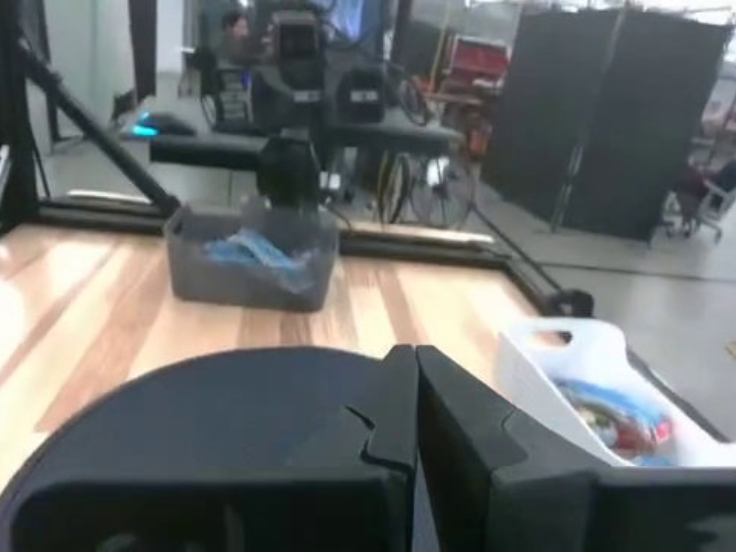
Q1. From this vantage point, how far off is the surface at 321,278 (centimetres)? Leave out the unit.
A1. 58.4

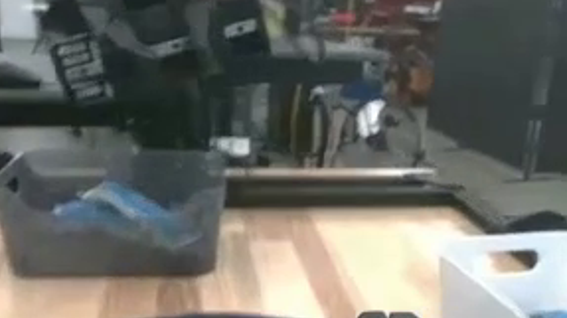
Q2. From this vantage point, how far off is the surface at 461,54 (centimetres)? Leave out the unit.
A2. 458.9

